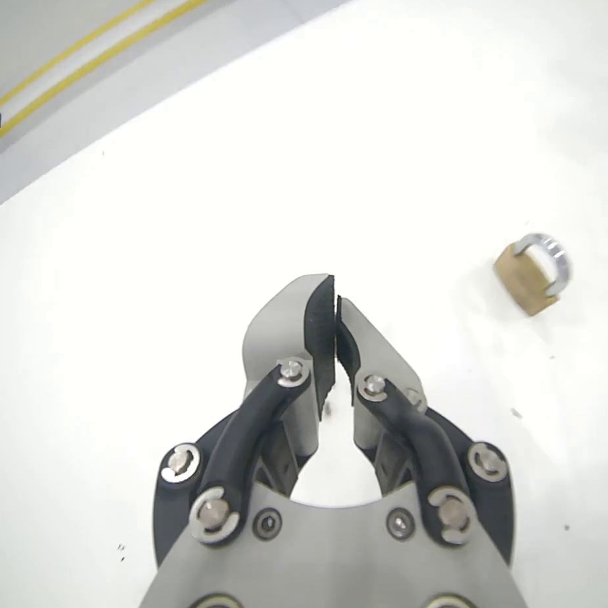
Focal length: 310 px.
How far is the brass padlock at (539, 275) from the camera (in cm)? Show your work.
True span ~ 4.4 cm
Endpoints: (516, 241), (556, 300)
Apparent span = sqrt((556 - 516)**2 + (300 - 241)**2) = 71 px
Depth = focal length * true span / apparent span = 310 * 4.4 / 71 = 19.2 cm
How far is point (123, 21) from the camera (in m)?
1.423
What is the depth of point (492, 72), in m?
0.278
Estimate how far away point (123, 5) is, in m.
1.372
